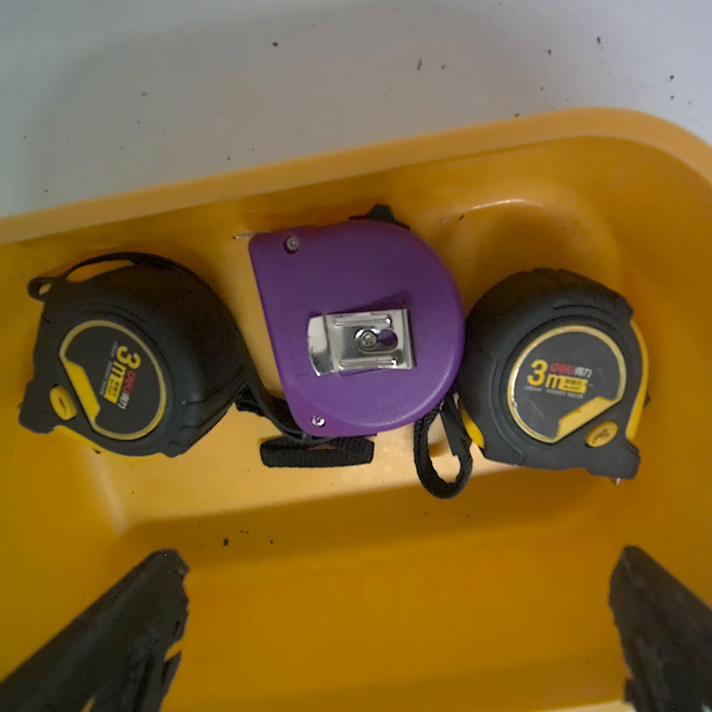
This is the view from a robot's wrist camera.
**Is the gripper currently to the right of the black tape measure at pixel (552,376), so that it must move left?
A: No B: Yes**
A

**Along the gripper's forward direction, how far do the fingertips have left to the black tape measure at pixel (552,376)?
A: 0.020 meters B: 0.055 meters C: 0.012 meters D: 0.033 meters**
B

